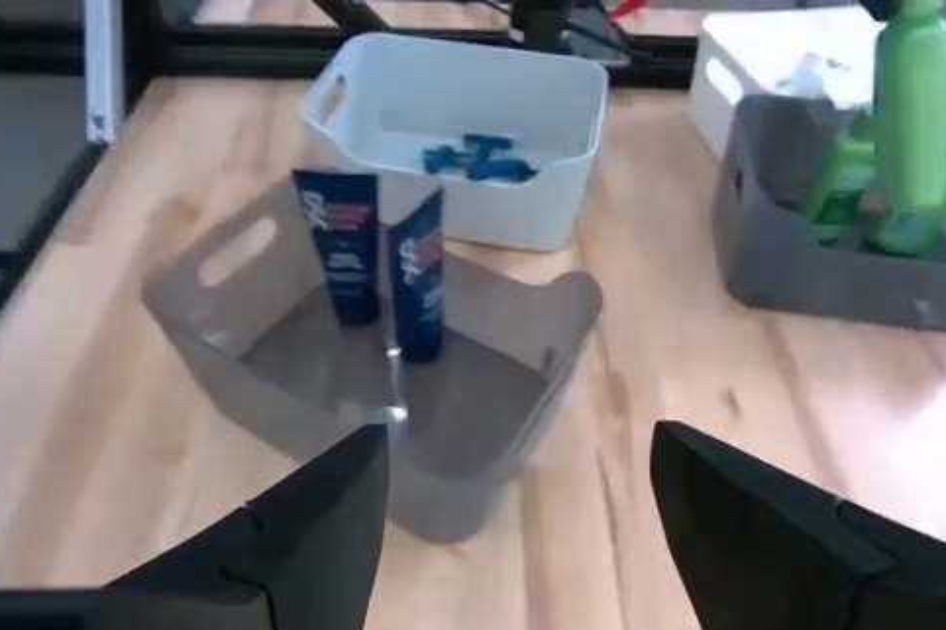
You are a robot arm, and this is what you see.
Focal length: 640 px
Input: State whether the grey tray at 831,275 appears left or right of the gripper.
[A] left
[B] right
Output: [B]
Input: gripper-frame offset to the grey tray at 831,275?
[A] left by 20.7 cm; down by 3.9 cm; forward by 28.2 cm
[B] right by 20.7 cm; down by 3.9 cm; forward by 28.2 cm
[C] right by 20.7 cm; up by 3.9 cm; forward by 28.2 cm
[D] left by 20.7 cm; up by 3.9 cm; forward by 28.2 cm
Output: [B]
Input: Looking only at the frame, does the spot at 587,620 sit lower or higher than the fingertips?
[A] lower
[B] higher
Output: [A]
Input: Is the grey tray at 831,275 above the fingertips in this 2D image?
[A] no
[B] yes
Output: [B]
